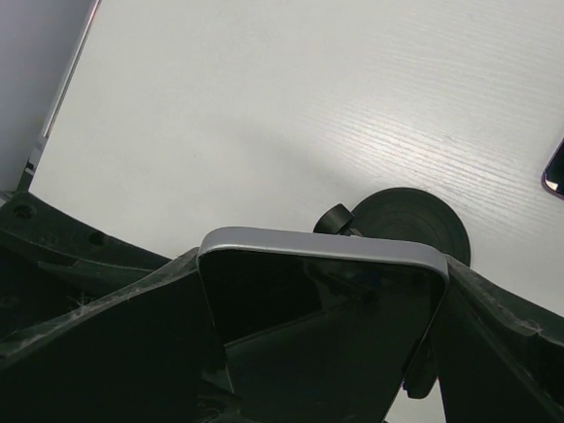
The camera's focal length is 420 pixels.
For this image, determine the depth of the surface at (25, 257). 19.1 centimeters.
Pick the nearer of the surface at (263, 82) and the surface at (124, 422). The surface at (124, 422).
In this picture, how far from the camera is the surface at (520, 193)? 31.7 centimeters.
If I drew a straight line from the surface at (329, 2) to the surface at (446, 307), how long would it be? 36.6 centimeters.
